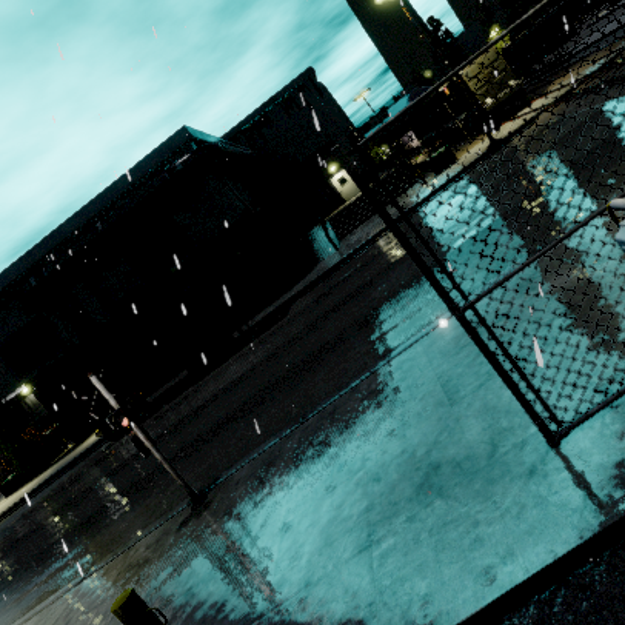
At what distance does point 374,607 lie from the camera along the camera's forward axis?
4.30 meters

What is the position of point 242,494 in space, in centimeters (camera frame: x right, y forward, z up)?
(-105, 810, -273)

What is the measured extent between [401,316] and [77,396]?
6441 millimetres

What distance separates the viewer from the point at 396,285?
44.6 feet

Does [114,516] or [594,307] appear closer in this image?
[594,307]

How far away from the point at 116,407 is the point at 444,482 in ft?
19.3

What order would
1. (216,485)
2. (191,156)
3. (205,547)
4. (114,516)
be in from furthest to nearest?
(191,156) → (114,516) → (216,485) → (205,547)

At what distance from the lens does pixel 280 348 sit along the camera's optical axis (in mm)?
17008

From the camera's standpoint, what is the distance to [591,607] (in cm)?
322

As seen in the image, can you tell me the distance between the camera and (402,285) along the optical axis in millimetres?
13147

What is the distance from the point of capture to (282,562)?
578 centimetres

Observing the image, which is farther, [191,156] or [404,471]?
[191,156]

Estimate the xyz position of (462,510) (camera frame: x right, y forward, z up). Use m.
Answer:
(1.31, 4.45, -1.67)

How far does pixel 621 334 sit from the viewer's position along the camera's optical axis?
15.7ft

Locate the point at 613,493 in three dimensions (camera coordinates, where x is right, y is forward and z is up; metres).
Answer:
(2.11, 3.53, -1.24)

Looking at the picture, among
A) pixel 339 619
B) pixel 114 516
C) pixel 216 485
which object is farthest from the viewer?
pixel 114 516

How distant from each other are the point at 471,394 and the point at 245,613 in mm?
3275

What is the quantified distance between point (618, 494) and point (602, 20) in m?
67.0

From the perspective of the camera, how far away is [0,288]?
29.2 m

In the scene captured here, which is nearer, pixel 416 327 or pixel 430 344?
pixel 430 344

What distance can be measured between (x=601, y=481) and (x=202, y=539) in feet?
19.2

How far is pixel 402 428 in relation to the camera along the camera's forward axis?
20.7ft

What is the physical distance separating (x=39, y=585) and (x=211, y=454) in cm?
504
